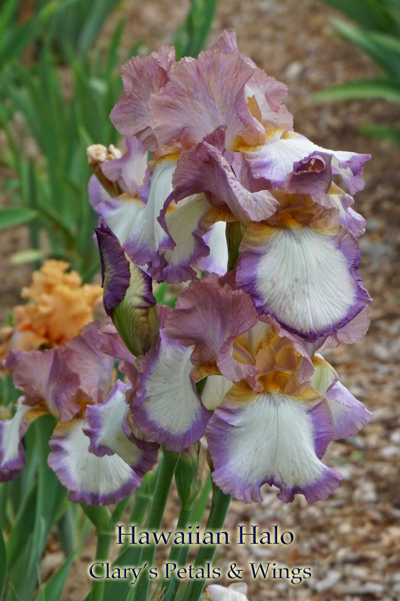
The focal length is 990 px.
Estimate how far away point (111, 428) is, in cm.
59.0
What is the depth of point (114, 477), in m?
0.646
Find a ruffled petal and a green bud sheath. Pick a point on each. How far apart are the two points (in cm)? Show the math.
Ruffled petal: pixel (302, 276), depth: about 51.0 cm
Green bud sheath: pixel (126, 294), depth: about 55.6 cm
Gap across the image: about 9.4 cm
Depth gap = 55.6 - 51.0 = 4.6 cm
Straight-line distance = sqrt(gap across the image^2 + depth gap^2) = sqrt(9.4^2 + 4.6^2) = 10.5 cm
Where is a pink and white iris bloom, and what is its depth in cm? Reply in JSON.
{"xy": [239, 394], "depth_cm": 53.8}
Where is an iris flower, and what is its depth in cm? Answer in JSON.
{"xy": [238, 184], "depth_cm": 50.8}
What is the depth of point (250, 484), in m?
0.515
